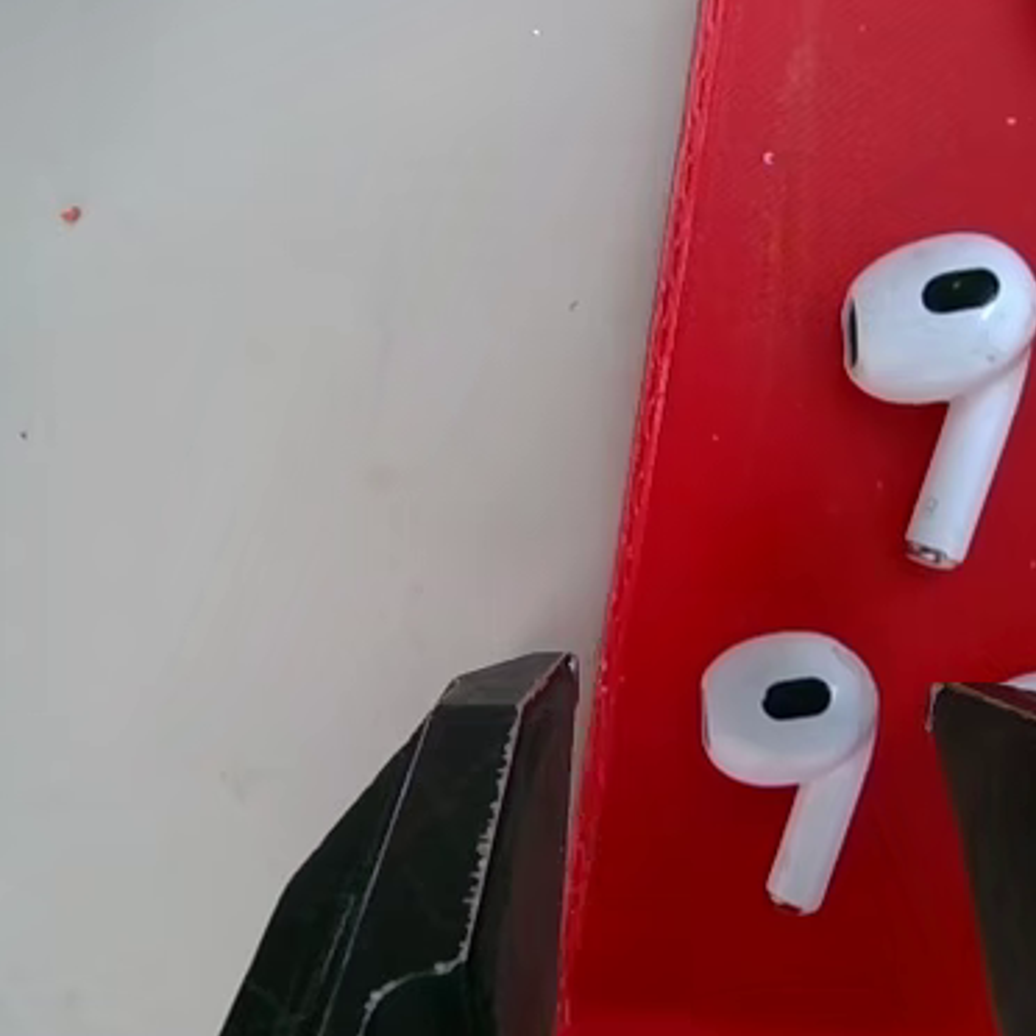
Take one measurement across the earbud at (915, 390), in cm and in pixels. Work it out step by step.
True span: about 1.6 cm
Edge pixels: (850, 374), (1012, 414)
Apparent span = sqrt((1012 - 850)^2 + (414 - 374)^2) = 167 px
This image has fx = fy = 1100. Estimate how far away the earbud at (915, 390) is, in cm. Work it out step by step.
Distance = focal length * true span / apparent span = 1100 * 1.6 / 167 = 10.5 cm
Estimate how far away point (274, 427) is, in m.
0.107
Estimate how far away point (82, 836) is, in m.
0.115
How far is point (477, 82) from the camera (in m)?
0.102
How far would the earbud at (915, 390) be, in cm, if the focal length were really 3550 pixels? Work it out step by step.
Distance = focal length * true span / apparent span = 3550 * 1.6 / 167 = 34.0 cm
